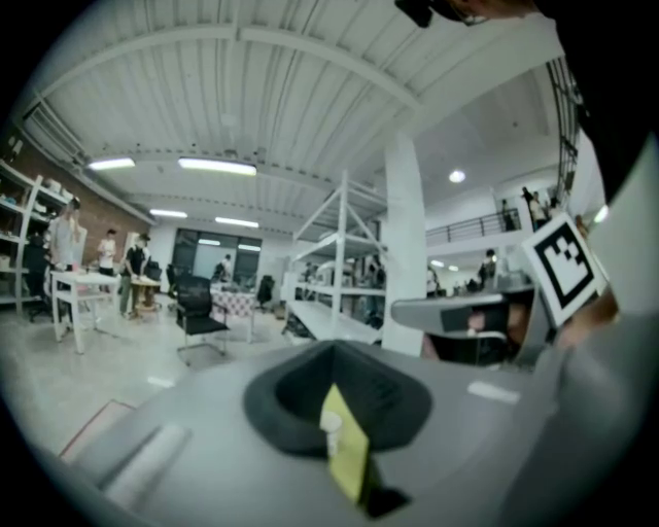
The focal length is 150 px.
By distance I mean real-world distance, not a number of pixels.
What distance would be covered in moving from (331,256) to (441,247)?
656.9 centimetres

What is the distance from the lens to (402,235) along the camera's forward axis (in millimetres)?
1147

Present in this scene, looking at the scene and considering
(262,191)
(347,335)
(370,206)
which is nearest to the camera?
(347,335)

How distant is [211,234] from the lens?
14.246 ft

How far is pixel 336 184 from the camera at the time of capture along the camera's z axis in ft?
8.963

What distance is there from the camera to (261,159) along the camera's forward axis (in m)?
2.091

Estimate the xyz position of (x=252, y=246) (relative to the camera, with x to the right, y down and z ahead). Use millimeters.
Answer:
(-2607, -572, 4851)

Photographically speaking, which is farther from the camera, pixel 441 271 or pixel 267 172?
pixel 441 271

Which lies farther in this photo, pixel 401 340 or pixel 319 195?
pixel 319 195

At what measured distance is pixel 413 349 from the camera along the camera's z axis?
1045 millimetres

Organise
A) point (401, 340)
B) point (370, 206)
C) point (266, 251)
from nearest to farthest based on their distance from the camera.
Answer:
point (401, 340) → point (370, 206) → point (266, 251)

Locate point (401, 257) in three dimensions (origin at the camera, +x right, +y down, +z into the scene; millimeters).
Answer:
(539, -44, 1130)

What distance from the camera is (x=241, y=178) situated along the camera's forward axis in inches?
101.75

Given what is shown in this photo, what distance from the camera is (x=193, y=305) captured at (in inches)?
59.04

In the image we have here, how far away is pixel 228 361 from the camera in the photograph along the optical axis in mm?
1464

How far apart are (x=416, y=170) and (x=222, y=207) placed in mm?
4528

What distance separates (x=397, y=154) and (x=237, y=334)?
3.369 m

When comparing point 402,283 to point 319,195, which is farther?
point 319,195

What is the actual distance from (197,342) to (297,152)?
3143mm

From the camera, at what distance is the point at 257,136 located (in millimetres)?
1646

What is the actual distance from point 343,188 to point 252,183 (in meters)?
2.559

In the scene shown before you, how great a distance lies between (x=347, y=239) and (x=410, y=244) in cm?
48.8

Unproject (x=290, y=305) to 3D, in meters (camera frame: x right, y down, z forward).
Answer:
(-0.666, 0.697, 2.497)
